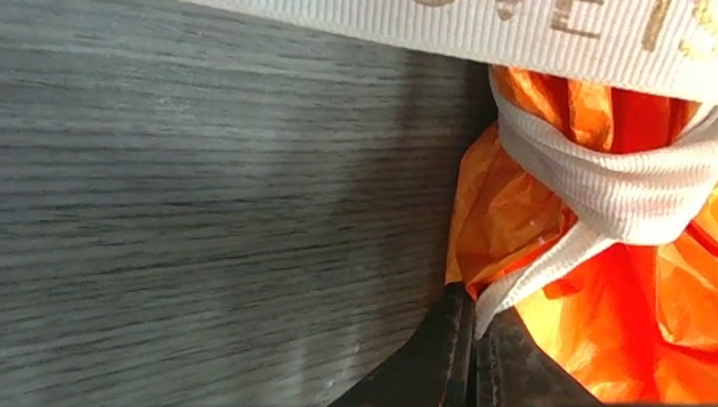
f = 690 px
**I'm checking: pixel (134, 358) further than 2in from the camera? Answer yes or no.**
Yes

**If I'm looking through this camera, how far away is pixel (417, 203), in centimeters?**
About 15cm

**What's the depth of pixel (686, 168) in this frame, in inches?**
About 4in

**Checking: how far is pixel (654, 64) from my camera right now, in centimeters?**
About 8cm

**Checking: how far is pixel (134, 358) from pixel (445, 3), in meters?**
About 0.08m

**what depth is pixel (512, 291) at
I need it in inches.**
About 5in

